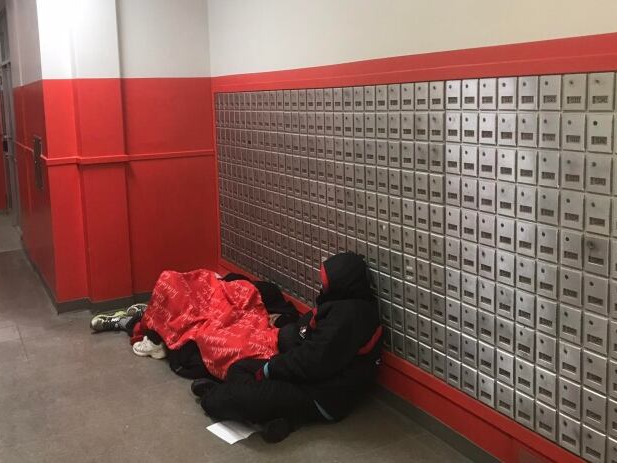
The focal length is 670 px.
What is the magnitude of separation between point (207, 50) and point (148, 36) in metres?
0.40

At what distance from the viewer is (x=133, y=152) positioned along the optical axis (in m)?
4.29

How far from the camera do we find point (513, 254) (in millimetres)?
2189

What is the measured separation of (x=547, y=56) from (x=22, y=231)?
5171 millimetres

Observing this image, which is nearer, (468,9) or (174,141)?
(468,9)

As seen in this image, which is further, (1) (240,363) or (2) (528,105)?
(1) (240,363)

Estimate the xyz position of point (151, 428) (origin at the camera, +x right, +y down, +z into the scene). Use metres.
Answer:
(-0.66, 0.83, 2.80)

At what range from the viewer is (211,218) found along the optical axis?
4.63 m

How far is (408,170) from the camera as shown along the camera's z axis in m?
2.63

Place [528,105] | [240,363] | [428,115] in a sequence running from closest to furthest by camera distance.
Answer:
[528,105] < [428,115] < [240,363]

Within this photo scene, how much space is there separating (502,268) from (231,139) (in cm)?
243

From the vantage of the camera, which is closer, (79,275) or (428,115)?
(428,115)

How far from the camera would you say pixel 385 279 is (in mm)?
2852

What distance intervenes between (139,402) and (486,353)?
1.59 metres

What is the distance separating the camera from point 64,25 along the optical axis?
158 inches

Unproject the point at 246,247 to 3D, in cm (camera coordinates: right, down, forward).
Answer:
(-39, 10, 422)

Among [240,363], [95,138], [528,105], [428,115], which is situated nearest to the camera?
[528,105]

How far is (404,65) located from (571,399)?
52.6 inches

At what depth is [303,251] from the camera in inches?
139

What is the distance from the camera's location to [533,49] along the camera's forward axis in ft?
6.70

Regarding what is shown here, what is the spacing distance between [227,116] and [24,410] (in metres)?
2.16

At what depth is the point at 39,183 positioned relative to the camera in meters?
4.52

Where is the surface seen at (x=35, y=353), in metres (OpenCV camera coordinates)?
(-1.49, 0.66, 3.61)
